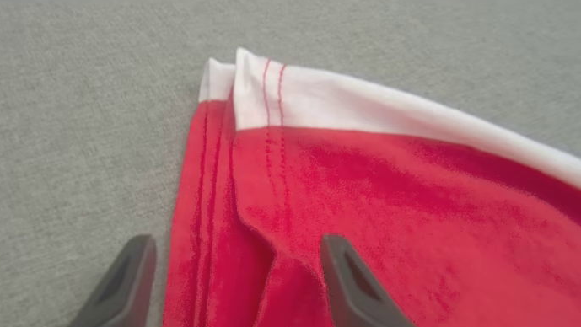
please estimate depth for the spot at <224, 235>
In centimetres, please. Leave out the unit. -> 11.9
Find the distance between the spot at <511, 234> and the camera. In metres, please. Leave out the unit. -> 0.152
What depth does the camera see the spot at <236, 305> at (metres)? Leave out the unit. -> 0.107
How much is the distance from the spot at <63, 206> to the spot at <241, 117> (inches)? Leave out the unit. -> 2.6
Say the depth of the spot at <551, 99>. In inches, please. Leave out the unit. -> 9.6
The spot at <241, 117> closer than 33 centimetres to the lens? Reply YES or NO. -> YES
